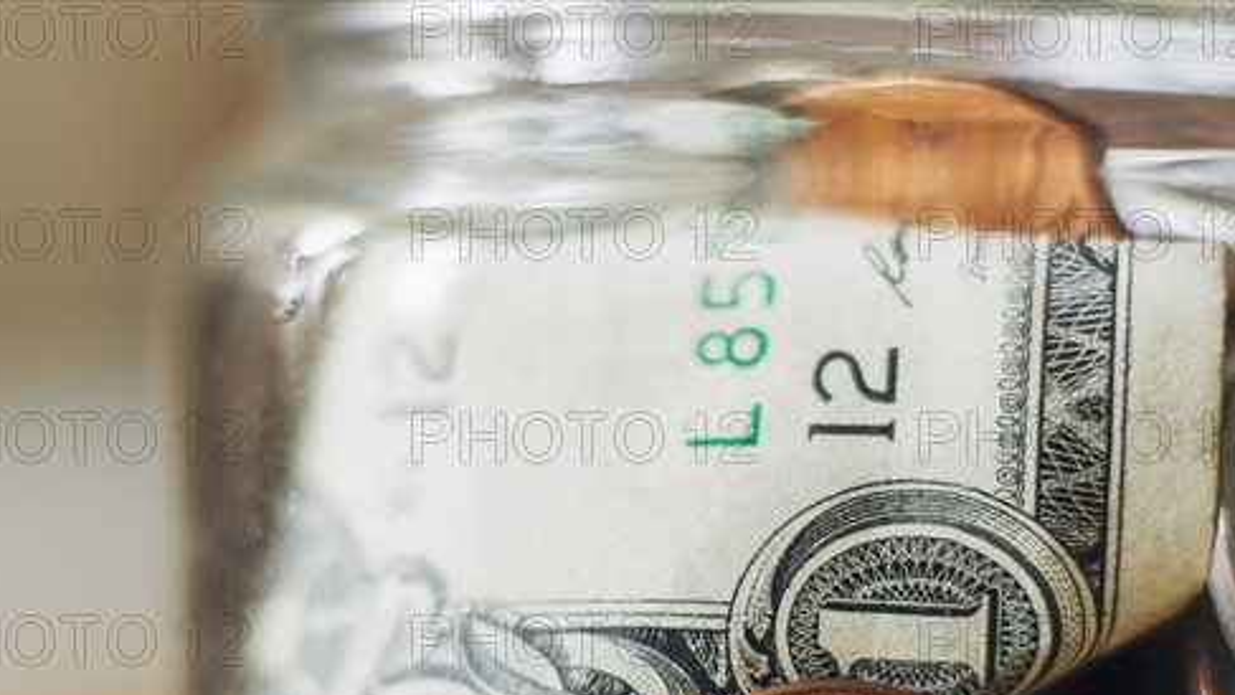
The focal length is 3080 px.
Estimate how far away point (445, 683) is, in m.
0.16
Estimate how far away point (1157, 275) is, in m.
0.15
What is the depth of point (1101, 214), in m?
0.16
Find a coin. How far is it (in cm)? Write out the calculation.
Position in the image: (949, 158)
Edge pixels: (787, 145), (1101, 188)
Span in the image = sqrt((1101 - 787)**2 + (188 - 145)**2) = 317 px
Physical span ~ 1.6 cm
Depth = focal length * physical span / span in the image = 3080 * 1.6 / 317 = 15.5 cm
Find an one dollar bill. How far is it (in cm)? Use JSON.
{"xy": [683, 526], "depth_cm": 15.2}
